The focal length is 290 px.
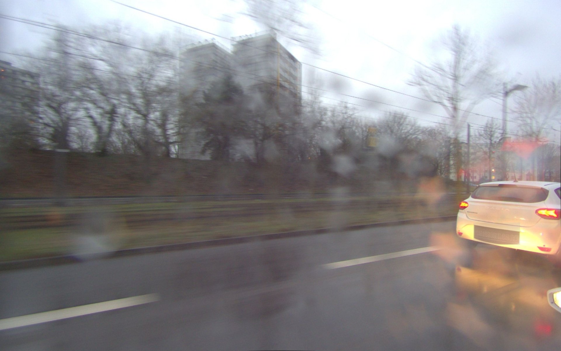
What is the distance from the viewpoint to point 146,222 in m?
8.06

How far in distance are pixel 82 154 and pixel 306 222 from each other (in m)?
28.3

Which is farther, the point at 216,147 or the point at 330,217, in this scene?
the point at 216,147

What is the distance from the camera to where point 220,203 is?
46.8 ft

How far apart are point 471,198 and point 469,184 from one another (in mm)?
456

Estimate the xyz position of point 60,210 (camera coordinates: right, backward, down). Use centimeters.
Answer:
(-823, -1065, 115)

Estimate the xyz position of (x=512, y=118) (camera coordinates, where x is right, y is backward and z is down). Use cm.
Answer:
(1440, -1803, -358)

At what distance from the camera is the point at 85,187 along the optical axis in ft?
76.0

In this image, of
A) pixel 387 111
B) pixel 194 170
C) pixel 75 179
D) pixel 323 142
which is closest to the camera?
pixel 387 111

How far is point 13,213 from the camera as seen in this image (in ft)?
30.8

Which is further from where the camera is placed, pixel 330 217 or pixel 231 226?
pixel 330 217

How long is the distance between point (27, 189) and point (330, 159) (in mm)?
37702

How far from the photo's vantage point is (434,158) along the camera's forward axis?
174 ft

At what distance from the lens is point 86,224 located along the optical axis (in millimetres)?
7620

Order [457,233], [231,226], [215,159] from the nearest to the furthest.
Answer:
[457,233], [231,226], [215,159]

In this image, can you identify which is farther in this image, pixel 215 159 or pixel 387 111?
pixel 215 159

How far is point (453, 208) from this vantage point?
5.49 metres

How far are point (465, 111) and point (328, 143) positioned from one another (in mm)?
31804

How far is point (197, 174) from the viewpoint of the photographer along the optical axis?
31026 mm

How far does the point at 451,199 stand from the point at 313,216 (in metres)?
4.49

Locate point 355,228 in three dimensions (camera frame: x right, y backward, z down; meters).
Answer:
(2.07, -8.18, 1.39)

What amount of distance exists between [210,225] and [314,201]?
27.2ft

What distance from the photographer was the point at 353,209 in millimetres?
11973
